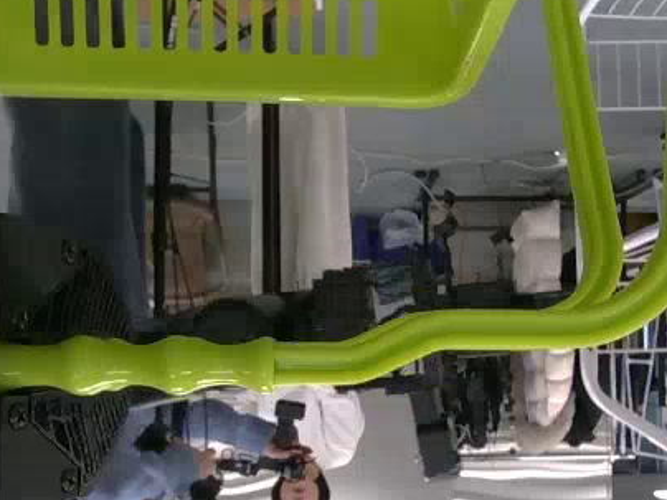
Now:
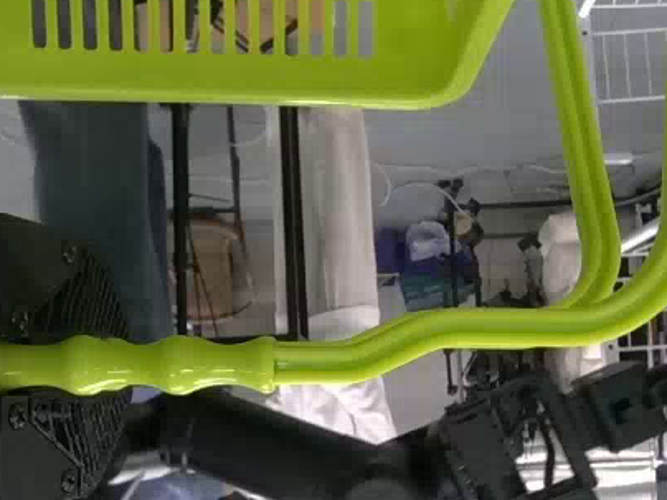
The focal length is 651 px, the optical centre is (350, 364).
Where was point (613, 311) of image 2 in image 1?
moved
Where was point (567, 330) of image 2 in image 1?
moved
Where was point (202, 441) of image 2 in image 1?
moved
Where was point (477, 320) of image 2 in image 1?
moved
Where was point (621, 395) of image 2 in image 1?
moved
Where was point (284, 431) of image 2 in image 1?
moved
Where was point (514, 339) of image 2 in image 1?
moved
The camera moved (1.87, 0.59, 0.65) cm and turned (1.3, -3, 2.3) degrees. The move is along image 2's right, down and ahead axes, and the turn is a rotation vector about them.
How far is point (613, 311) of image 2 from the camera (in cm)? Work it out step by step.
In image 1: it moved, so can't triangulate
Estimated depth ≈ 18.4 cm
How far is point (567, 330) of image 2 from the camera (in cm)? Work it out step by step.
In image 1: it moved, so can't triangulate
Estimated depth ≈ 18.4 cm
